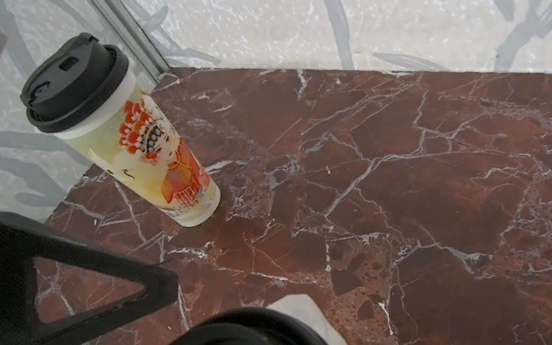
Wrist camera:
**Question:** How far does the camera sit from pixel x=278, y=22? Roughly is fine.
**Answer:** 52 centimeters

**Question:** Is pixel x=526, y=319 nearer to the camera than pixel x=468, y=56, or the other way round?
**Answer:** Pixel x=526, y=319

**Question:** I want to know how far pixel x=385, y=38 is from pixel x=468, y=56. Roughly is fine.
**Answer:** 11 centimeters

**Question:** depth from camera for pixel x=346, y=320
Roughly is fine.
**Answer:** 28 centimeters

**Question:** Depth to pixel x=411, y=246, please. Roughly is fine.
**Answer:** 30 centimeters

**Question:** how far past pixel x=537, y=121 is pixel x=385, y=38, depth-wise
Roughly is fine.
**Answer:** 14 centimeters

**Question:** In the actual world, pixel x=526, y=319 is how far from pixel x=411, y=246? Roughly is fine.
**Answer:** 10 centimeters

